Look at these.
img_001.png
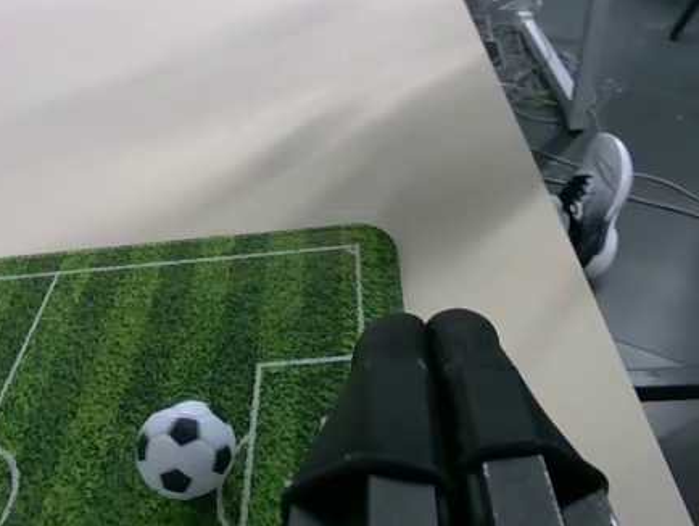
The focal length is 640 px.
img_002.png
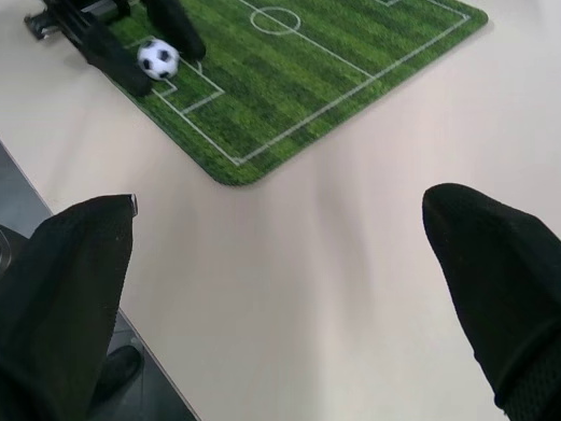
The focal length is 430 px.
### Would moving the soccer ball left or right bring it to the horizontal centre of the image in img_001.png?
right

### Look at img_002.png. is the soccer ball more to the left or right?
left

